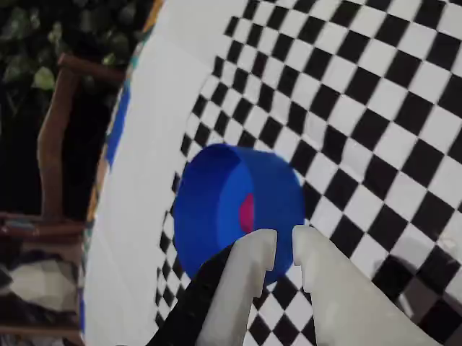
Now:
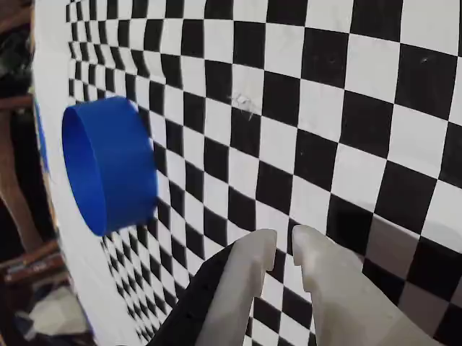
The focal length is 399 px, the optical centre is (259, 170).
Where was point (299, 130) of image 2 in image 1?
out of view
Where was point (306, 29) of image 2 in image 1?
out of view
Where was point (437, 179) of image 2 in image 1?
out of view
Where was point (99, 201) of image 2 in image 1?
[202, 244]
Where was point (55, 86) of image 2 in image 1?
[170, 87]
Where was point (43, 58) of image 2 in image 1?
[162, 49]
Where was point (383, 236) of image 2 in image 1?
out of view
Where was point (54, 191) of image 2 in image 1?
[110, 186]
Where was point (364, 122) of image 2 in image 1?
out of view
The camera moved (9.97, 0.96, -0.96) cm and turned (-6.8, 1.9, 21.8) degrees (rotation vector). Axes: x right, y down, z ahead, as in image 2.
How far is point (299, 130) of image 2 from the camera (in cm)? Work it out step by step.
In image 1: out of view, so can't triangulate
Depth ≈ 15.4 cm
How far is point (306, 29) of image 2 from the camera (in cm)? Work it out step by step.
In image 1: out of view, so can't triangulate
Depth ≈ 13.7 cm
